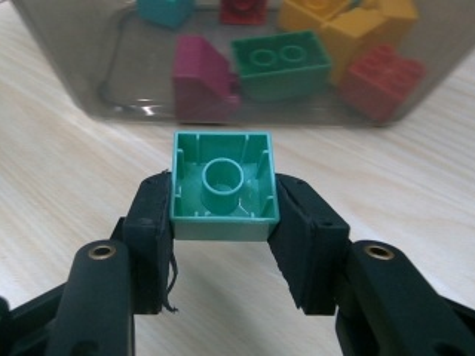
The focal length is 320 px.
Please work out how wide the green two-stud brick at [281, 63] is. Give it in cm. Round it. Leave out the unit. 4
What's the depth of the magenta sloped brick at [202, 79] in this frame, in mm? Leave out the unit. 152
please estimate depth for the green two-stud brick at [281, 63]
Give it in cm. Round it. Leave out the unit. 14
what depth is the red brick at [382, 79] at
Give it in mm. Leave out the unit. 149
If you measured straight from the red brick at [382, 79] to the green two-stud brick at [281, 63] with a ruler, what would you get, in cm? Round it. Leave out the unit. 5
